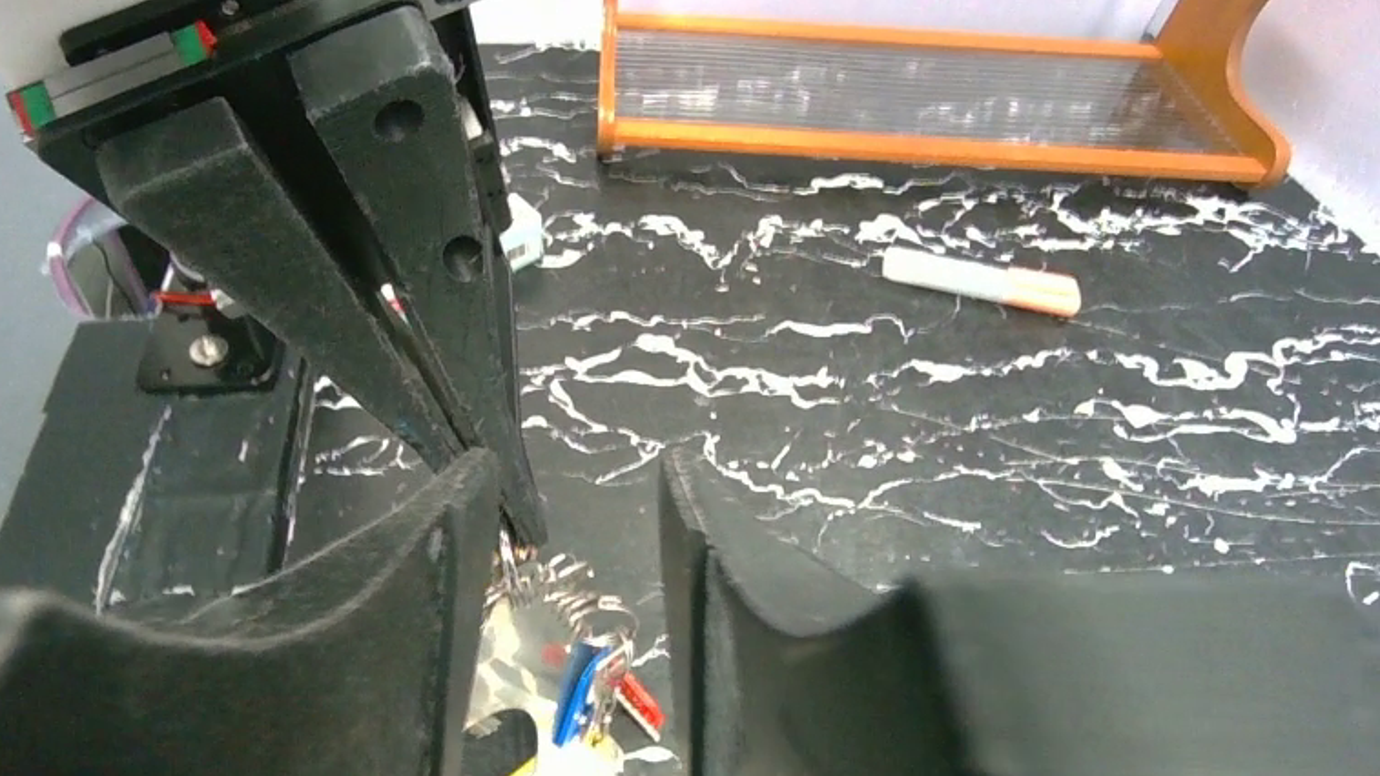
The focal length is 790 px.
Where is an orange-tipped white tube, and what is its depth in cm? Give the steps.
Position in the image: (1030, 290)
Edges: (885, 260), (1080, 299)
Span in the image = √((1080 - 885)² + (299 - 260)²) = 199 px
Physical span ≈ 11.6 cm
Depth = focal length · physical span / span in the image = 790 · 11.6 / 199 = 46.1 cm
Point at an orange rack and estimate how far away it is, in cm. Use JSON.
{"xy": [713, 82], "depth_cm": 60.9}
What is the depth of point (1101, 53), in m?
0.670
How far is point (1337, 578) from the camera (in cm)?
37.5
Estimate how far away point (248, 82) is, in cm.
11.9
